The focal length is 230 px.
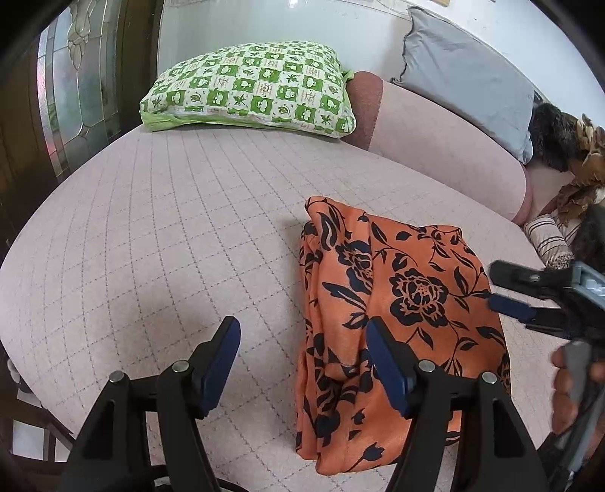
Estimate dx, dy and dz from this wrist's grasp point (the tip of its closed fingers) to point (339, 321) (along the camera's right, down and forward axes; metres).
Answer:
(0.025, 0.006, 0.025)

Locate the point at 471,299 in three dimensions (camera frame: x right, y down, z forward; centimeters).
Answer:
(18.6, 4.2, 20.5)

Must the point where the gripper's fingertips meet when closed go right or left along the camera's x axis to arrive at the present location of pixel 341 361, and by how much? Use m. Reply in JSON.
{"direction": "right", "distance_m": 0.025}

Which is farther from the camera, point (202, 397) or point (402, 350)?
point (402, 350)

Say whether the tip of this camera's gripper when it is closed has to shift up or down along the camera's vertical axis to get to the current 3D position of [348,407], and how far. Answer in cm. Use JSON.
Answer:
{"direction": "down", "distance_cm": 5.6}

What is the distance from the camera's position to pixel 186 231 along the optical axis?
0.836 feet

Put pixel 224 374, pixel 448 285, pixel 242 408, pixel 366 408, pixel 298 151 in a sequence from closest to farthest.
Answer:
pixel 224 374 → pixel 366 408 → pixel 242 408 → pixel 448 285 → pixel 298 151

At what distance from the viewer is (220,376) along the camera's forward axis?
79 millimetres

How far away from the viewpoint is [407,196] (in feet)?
1.490

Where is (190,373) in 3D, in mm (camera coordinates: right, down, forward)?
(-40, 39, 68)

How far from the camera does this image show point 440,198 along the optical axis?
1.657 ft

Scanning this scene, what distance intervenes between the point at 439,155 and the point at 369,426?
715mm

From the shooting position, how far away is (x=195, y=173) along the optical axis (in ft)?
1.097

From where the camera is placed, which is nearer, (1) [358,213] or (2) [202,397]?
(2) [202,397]

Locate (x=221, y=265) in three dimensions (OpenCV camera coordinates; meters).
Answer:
(-0.088, 0.004, 0.237)

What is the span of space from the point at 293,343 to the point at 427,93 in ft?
2.733

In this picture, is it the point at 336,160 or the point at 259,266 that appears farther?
the point at 336,160

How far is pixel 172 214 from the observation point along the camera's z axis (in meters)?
0.265

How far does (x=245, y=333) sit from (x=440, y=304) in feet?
0.604

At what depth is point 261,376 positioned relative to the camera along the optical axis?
0.171 m

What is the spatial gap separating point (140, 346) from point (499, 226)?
0.868 meters

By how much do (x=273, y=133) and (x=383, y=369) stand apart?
543 millimetres

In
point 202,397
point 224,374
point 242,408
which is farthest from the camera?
point 242,408

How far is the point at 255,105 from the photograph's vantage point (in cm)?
41.0

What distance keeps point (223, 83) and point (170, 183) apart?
26.9 cm

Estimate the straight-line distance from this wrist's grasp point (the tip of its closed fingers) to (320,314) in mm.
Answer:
41

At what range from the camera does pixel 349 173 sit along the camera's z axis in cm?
44.7
